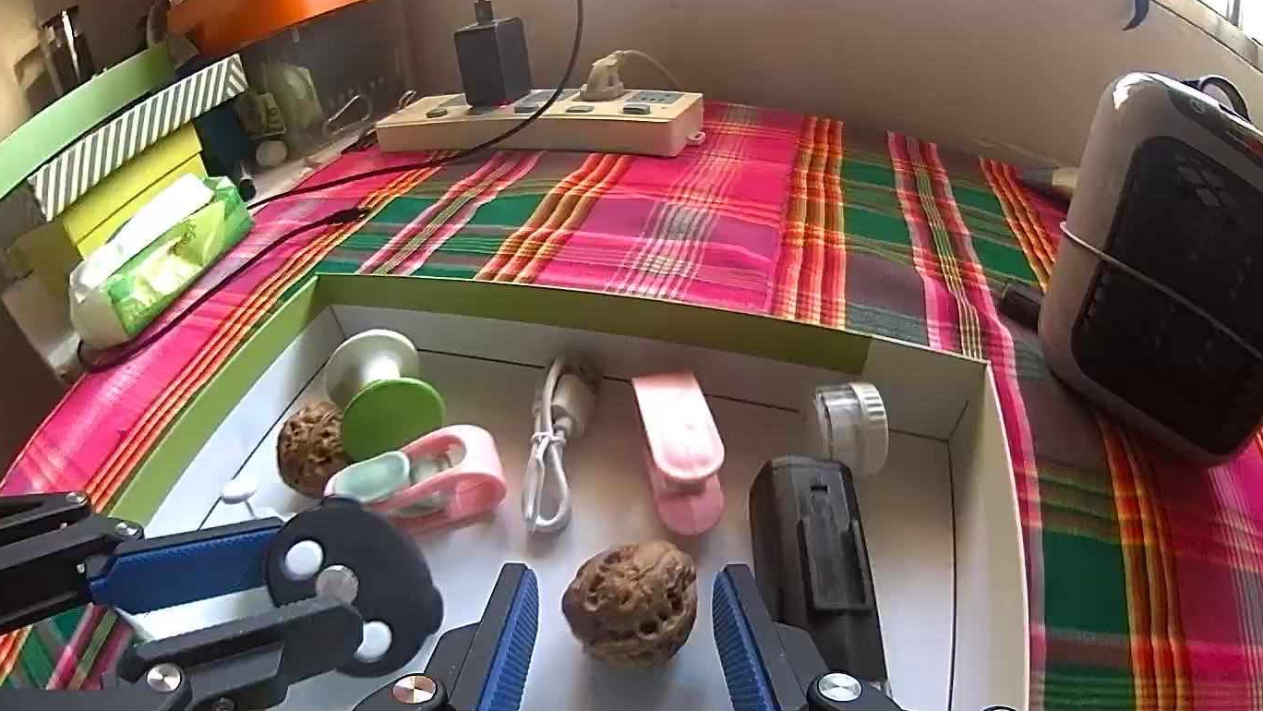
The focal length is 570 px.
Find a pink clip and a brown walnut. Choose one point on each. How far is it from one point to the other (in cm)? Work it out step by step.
Pink clip: at (680, 456), depth: about 13.8 cm
Brown walnut: at (631, 599), depth: about 11.4 cm
Gap across the image: about 3.1 cm
Depth gap = 13.8 - 11.4 = 2.4 cm
Distance = sqrt(gap across the image^2 + depth gap^2) = sqrt(3.1^2 + 2.4^2) = 3.9 cm
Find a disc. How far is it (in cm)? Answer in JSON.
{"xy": [390, 590], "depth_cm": 12.7}
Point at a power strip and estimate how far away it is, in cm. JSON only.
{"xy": [548, 125], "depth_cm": 33.9}
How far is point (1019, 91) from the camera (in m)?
0.304
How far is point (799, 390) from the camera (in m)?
0.167
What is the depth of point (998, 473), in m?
0.120
